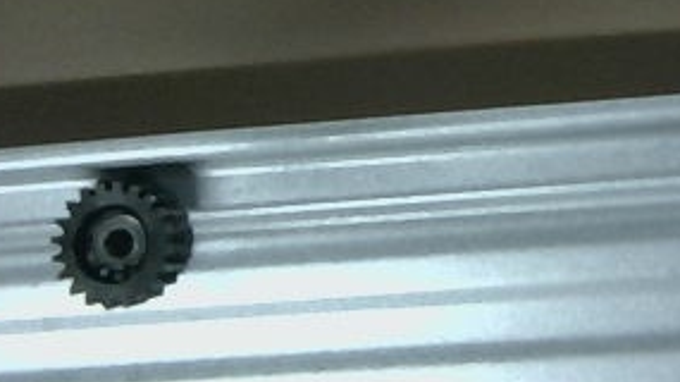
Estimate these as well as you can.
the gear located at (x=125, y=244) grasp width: 2 centimeters
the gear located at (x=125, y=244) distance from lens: 19 centimeters
